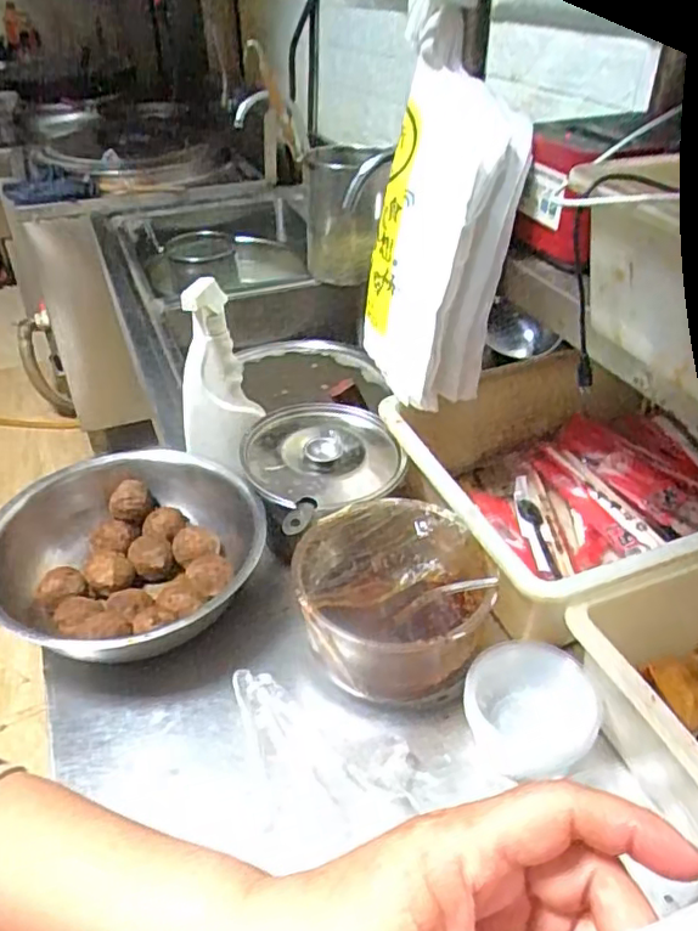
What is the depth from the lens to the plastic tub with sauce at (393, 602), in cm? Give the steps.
Edges: (393, 497), (393, 706)
True size parallel to the image plane: about 19.1 cm
Apparent size = 706 - 497 = 209 px
Focal length: about 700 px
Distance from the camera = focal length * true size / apparent size = 700 * 19.1 / 209 = 64.0 cm
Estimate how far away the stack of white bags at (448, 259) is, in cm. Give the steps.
Edges: (479, 81), (404, 405)
True size parallel to the image plane: about 33.0 cm
Apparent size = sqrt((479 - 404)^2 + (405 - 81)^2) = 333 px
Distance from the camera = focal length * true size / apparent size = 700 * 33.0 / 333 = 69.4 cm
